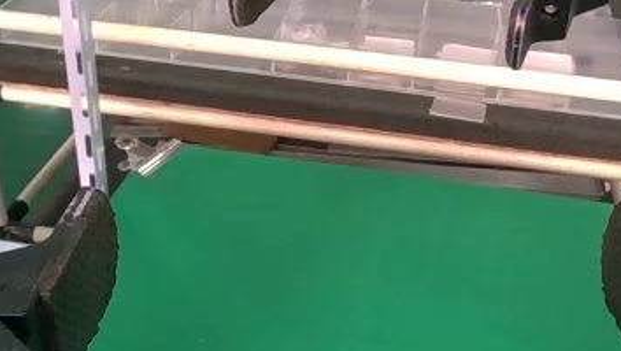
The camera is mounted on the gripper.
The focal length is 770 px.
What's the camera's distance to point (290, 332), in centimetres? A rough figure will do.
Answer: approximately 65 centimetres
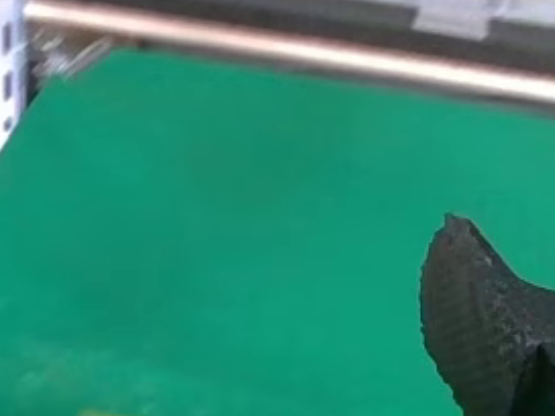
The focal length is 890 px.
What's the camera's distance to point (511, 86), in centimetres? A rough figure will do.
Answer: approximately 97 centimetres
